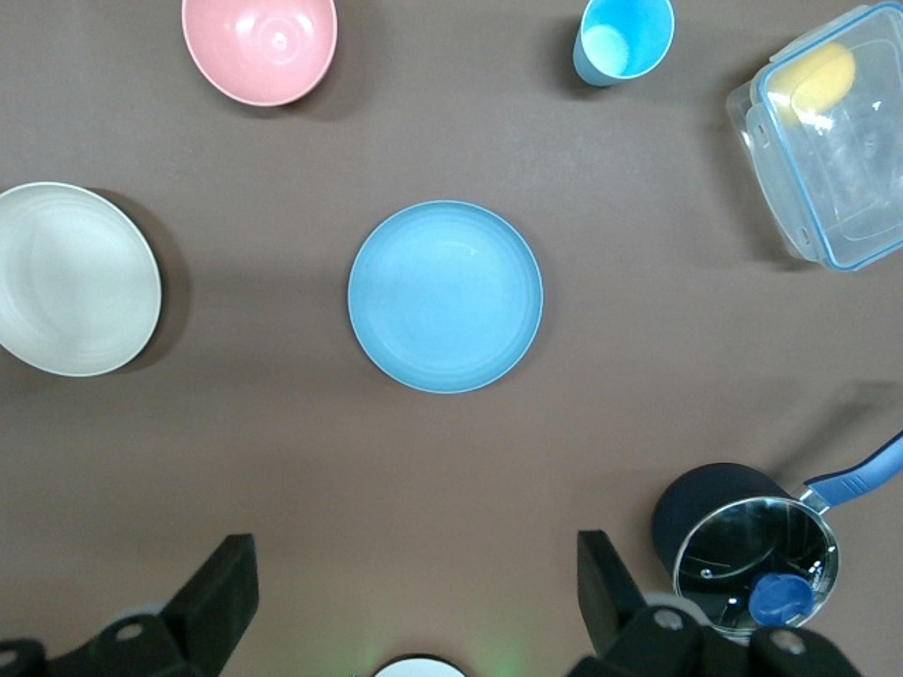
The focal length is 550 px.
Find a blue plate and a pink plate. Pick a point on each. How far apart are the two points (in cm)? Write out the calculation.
Blue plate: at (446, 282), depth ≈ 56.6 cm
Pink plate: at (264, 52), depth ≈ 52.1 cm
Offset in the image plane ≈ 27.8 cm
Depth offset = 56.6 - 52.1 = 4.5 cm
Distance = sqrt(offset in the image plane^2 + depth offset^2) = sqrt(27.8^2 + 4.5^2) = 28.2 cm
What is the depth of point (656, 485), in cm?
61.9
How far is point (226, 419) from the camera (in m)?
0.598
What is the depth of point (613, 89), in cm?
53.1
